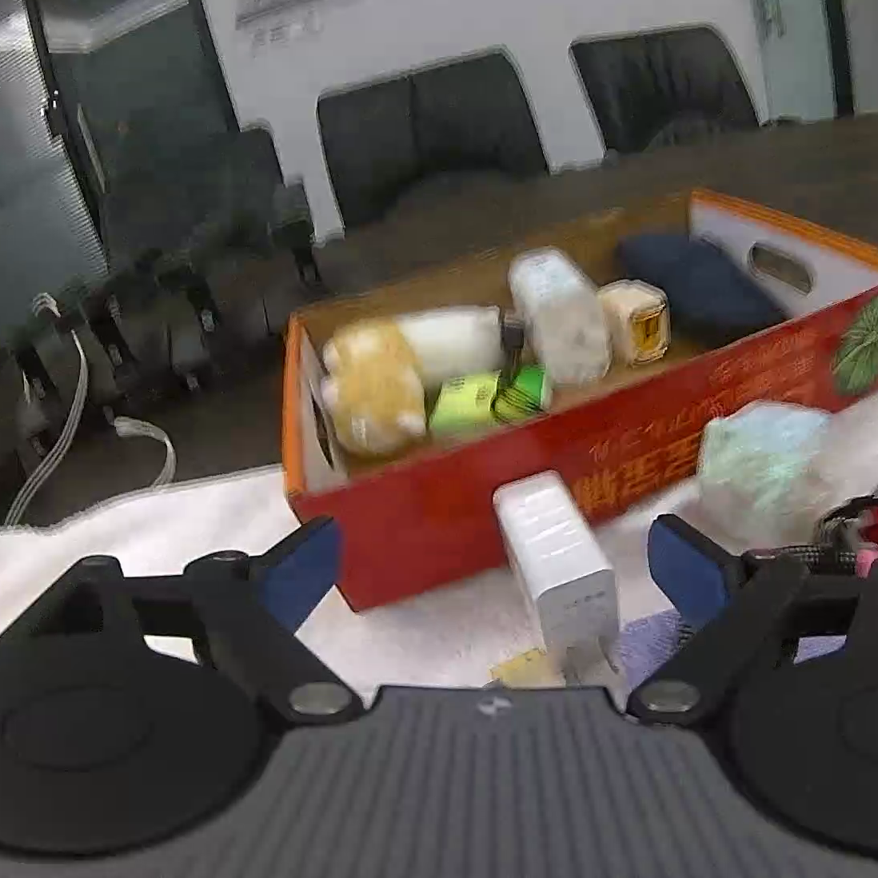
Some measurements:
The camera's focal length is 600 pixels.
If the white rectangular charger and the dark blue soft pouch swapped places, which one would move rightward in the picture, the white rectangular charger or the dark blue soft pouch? the white rectangular charger
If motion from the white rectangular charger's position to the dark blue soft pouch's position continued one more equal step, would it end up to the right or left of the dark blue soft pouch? right
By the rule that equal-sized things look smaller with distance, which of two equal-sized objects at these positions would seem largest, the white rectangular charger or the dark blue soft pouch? the white rectangular charger
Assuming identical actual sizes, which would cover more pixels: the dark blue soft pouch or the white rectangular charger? the white rectangular charger
